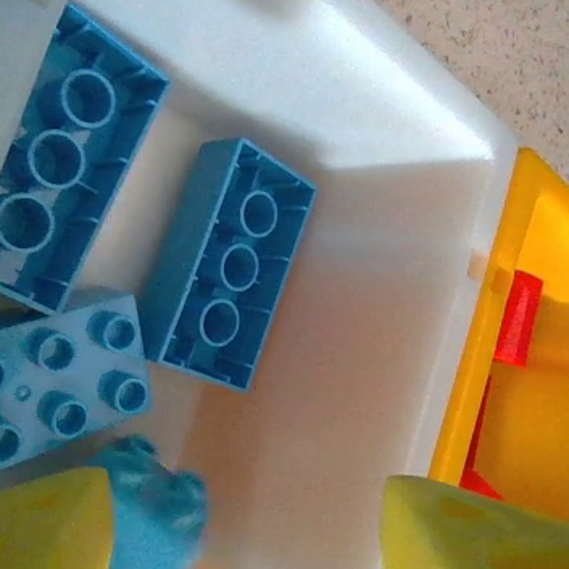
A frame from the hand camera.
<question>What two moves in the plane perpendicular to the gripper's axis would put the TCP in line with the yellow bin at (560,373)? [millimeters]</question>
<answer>right 119, down 67</answer>
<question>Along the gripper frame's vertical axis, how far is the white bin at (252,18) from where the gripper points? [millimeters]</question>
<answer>up 62</answer>
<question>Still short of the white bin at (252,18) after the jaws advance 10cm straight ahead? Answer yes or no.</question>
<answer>No.</answer>
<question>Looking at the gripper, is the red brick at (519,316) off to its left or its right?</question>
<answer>right</answer>
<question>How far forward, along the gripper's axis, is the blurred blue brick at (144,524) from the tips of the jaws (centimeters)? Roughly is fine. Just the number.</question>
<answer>4</answer>
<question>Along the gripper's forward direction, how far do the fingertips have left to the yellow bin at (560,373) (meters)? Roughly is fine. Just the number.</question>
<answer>0.13</answer>
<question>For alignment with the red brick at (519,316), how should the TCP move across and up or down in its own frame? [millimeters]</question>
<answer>right 95, down 39</answer>
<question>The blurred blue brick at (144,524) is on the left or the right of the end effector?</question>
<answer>left</answer>
